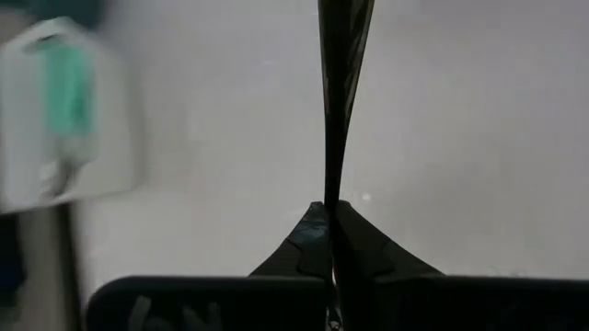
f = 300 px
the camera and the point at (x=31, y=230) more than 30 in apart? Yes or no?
No
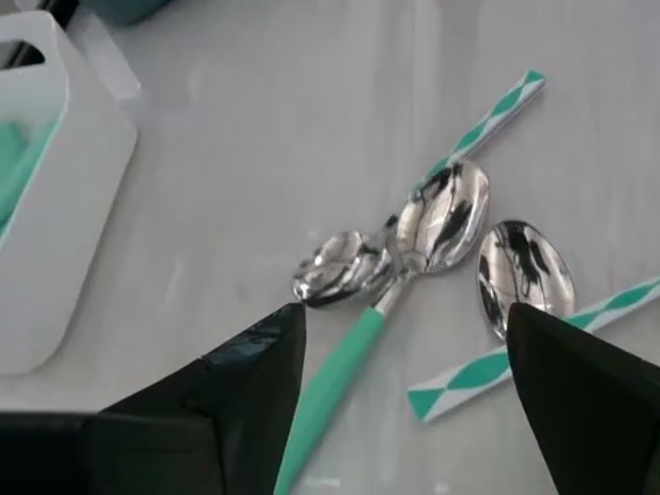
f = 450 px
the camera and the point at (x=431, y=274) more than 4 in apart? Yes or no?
Yes
